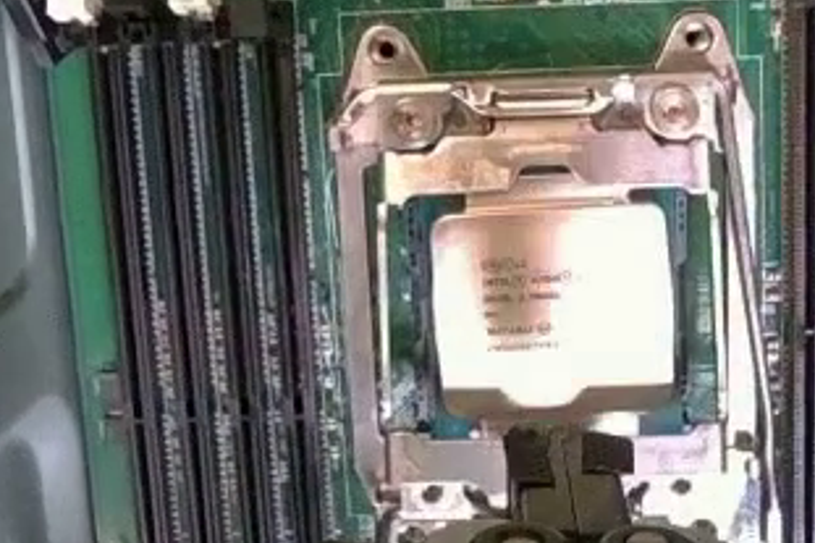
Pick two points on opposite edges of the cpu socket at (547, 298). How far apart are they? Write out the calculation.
Real span ≈ 7.6 cm
Opposite edges: (344, 309), (755, 288)
Apparent span = √((755 - 344)² + (309 - 288)²) = 412 px
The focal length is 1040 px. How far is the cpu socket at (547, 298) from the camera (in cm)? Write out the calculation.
Depth = focal length · real span / apparent span = 1040 · 7.6 / 412 = 19.2 cm
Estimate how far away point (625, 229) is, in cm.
18.4
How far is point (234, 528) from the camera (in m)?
0.201
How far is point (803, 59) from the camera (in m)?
0.182
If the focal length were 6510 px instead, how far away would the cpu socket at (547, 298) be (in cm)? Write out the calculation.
Depth = focal length · real span / apparent span = 6510 · 7.6 / 412 = 120.1 cm
